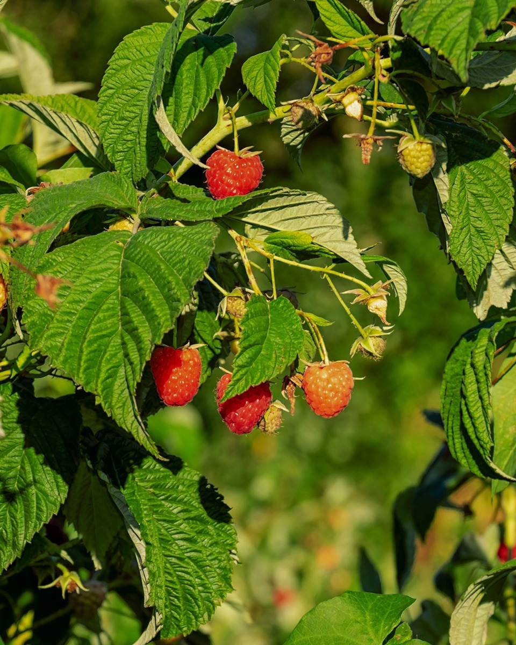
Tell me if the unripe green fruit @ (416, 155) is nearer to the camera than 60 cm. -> yes
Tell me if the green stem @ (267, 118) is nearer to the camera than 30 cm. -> no
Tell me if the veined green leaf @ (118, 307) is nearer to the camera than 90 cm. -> yes
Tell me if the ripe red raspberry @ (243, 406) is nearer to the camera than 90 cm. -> yes
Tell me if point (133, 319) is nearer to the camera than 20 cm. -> no
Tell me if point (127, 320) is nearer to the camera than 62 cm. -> yes
